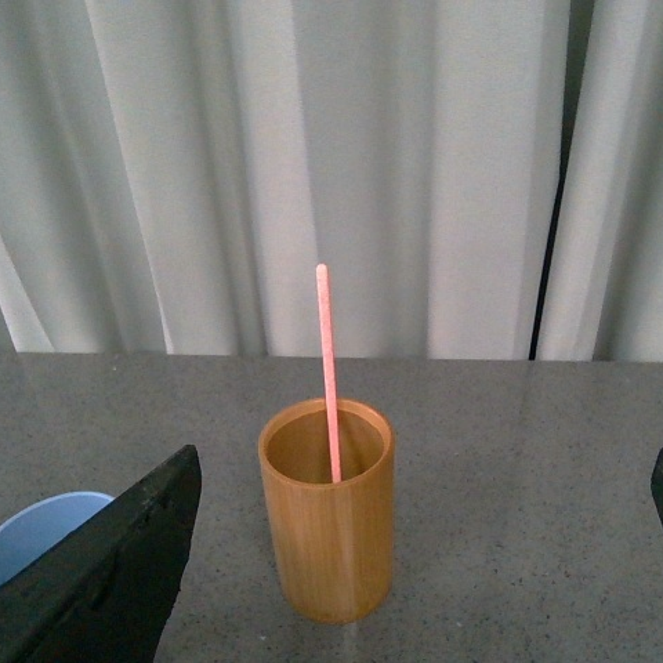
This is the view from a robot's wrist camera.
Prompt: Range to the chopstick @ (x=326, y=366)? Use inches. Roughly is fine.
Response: 14 in.

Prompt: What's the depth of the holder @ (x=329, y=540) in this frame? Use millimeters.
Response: 318 mm.

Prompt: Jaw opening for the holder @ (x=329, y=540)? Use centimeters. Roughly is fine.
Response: 8 cm.

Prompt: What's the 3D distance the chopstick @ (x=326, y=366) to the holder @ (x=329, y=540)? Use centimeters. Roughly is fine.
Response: 11 cm.

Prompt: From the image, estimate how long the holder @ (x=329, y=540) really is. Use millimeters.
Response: 129 mm.

